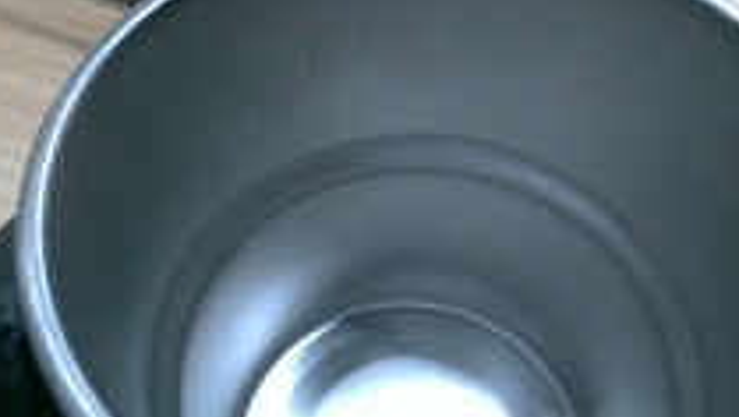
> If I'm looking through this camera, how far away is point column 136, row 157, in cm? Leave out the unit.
8.5
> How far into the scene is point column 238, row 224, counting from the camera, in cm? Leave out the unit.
10.4
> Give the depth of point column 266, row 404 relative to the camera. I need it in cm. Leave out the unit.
12.2
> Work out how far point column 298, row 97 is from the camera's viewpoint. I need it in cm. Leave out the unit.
9.9
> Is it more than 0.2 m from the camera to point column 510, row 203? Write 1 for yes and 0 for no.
0
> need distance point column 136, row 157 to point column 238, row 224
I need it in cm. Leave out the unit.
2.2
